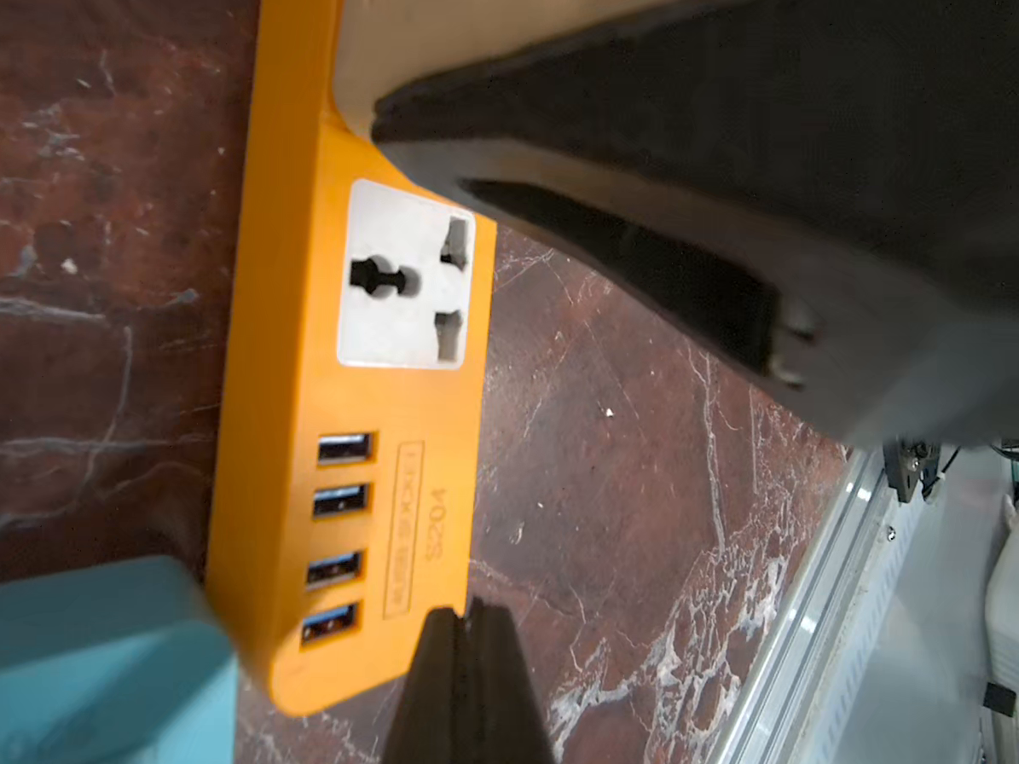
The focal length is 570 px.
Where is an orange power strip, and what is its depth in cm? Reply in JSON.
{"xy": [362, 263], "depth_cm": 11.1}
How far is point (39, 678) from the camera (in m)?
0.083
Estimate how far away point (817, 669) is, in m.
0.347
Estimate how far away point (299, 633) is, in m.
0.107
